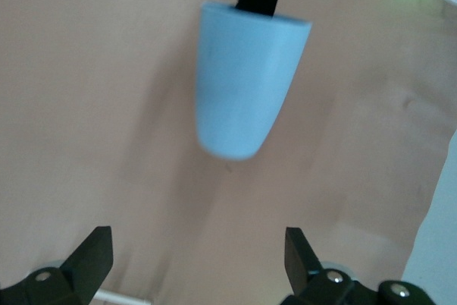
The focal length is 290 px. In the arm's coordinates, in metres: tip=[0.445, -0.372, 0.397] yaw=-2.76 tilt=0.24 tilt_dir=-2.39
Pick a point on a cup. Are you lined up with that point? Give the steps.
Cup: at (246, 77)
Going straight down, the gripper lands at: (164, 167)
Offset right in the image ≈ 0.039 m
Offset up in the image ≈ 0.099 m
Image right, in the arm's axes = (cos(yaw), sin(yaw)) = (cos(-2.76), sin(-2.76)) = (-0.928, -0.372)
Image up, in the arm's axes = (-sin(yaw), cos(yaw)) = (0.372, -0.928)
Move = offset right · image right + offset up · image up = 0.039 · (-0.928, -0.372) + 0.099 · (0.372, -0.928) = (0.001, -0.106) m
Goal = tip + move = (0.445, -0.372) + (0.001, -0.106) = (0.446, -0.478) m
Length of the move = √(0.001² + (-0.106)²) = 0.106 m
Lined up (within 0.02 m)? 0.106 ≥ 0.02, so no
